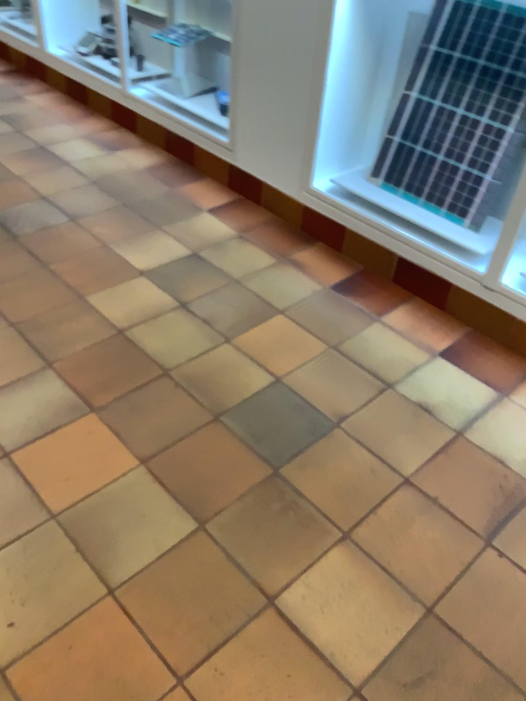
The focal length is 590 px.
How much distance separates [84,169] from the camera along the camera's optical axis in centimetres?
287

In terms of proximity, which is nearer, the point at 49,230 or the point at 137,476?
the point at 137,476

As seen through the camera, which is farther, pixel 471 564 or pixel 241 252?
pixel 241 252

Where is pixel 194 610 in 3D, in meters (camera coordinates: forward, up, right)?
(1.28, -0.58, -0.15)

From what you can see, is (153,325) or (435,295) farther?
(435,295)

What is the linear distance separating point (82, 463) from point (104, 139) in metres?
2.17

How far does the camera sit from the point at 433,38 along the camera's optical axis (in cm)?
215

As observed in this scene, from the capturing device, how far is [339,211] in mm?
2371

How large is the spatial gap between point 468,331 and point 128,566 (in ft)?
4.64

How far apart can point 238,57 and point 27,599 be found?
2142mm

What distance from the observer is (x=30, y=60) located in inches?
156

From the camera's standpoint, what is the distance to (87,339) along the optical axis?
6.32ft

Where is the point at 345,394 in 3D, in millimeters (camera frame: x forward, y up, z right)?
(1818, -158, 257)

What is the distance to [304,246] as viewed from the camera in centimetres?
249

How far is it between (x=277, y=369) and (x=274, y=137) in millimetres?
1125

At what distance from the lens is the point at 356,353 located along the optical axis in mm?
1973

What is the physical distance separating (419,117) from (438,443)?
1266 mm

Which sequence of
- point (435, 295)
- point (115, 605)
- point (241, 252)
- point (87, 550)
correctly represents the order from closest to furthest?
point (115, 605) < point (87, 550) < point (435, 295) < point (241, 252)

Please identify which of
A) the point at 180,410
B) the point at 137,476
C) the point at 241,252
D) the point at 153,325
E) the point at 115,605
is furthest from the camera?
the point at 241,252

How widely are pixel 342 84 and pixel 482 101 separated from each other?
57 cm

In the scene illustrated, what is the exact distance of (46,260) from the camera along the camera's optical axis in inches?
88.9

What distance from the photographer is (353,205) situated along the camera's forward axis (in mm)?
2352

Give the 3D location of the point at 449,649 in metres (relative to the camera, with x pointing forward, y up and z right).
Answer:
(1.26, -0.65, 0.40)
